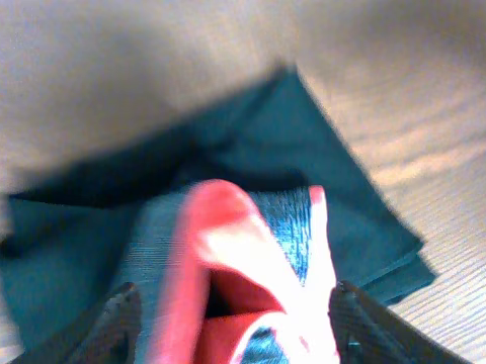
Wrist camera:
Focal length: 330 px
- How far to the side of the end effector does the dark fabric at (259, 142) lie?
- 0.6 inches to the right.
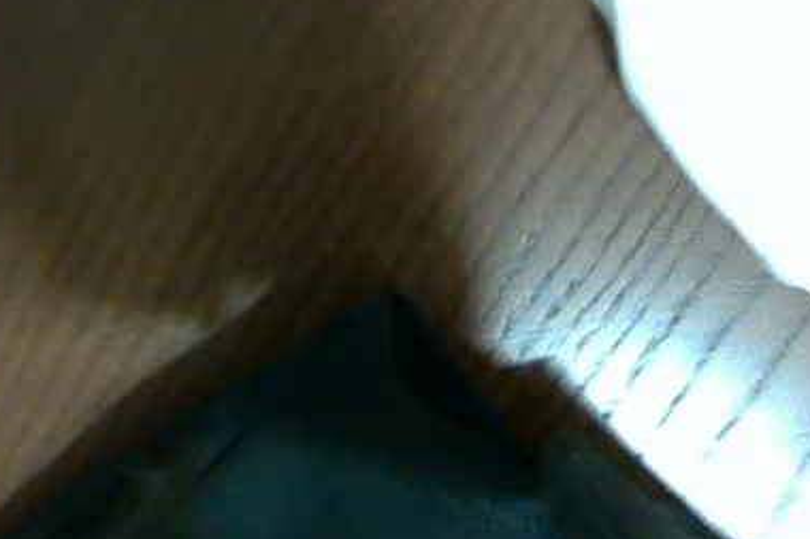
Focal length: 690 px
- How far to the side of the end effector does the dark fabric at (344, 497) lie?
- 0.2 inches to the left.
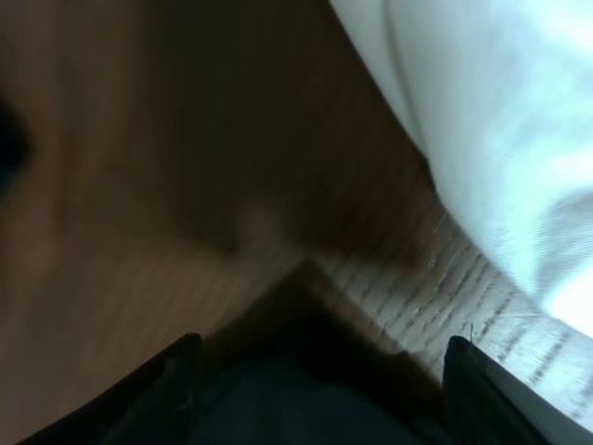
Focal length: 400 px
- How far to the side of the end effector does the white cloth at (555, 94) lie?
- 2.0 inches to the right.
